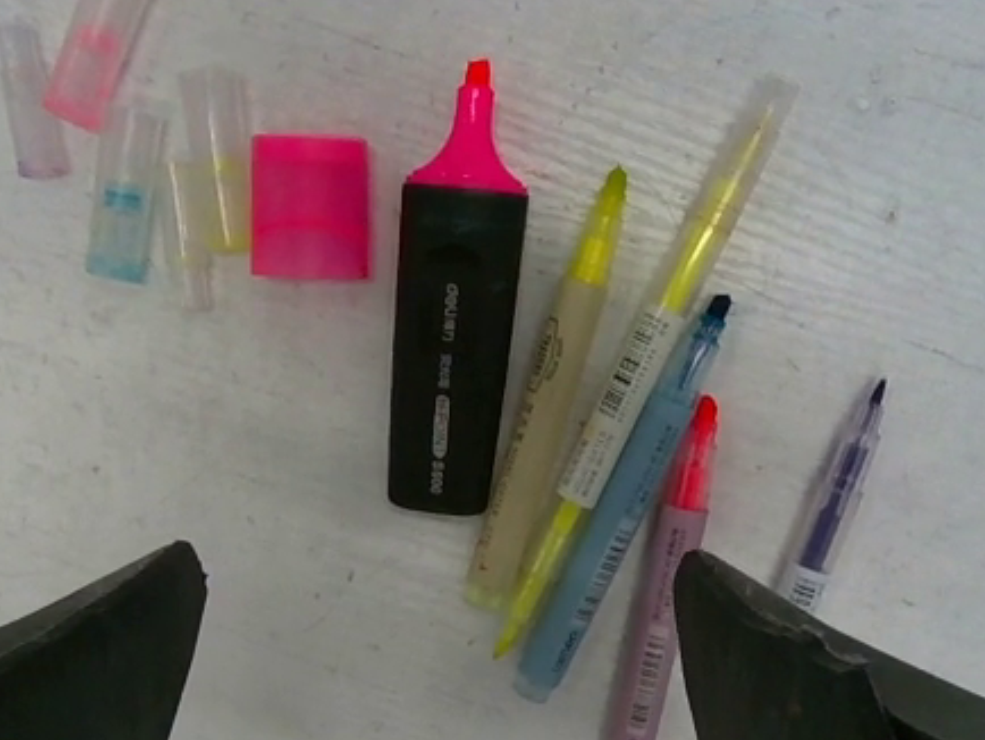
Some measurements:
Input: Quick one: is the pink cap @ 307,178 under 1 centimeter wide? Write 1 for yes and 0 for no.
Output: 0
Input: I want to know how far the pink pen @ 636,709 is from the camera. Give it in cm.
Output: Approximately 21.5 centimeters.
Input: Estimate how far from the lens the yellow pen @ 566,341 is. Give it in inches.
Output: Approximately 7.8 inches.
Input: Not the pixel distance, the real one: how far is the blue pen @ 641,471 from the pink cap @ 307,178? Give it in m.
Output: Approximately 0.098 meters.
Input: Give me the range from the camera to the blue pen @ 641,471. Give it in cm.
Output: Approximately 20.3 centimeters.
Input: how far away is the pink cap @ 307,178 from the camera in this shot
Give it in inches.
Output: Approximately 7.6 inches.
